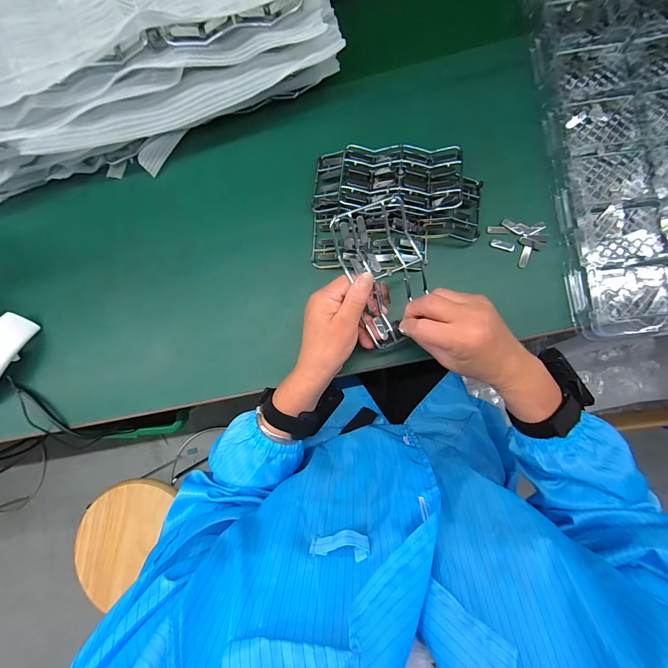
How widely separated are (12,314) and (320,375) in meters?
0.454

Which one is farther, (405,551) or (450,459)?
(450,459)

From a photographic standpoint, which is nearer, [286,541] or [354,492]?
[286,541]

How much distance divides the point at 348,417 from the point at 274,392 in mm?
235

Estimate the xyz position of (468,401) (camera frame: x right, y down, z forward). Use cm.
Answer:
(26.0, 13.1, 62.3)

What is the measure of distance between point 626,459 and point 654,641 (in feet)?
0.579

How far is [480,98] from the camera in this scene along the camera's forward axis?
42.8cm

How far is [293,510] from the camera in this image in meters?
0.267

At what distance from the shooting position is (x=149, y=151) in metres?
0.449

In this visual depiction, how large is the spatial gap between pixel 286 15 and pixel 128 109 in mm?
222

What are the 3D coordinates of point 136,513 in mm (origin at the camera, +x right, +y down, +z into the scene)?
(-464, 421, 757)

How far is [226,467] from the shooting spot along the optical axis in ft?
1.181

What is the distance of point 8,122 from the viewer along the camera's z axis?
37.4cm

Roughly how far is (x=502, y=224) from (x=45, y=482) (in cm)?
175.6

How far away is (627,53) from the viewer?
407 millimetres

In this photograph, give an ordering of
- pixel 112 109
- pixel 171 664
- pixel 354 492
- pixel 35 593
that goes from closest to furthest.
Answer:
pixel 171 664 → pixel 354 492 → pixel 112 109 → pixel 35 593

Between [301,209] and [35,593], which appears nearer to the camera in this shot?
[301,209]

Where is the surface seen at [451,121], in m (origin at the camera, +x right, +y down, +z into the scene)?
(0.160, -0.288, 0.437)

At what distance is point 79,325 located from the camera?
0.468m

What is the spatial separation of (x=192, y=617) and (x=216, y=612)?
0.014m

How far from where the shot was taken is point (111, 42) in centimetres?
33.5

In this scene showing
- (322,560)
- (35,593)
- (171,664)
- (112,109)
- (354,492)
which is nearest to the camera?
(171,664)

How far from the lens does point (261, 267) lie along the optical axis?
0.450m
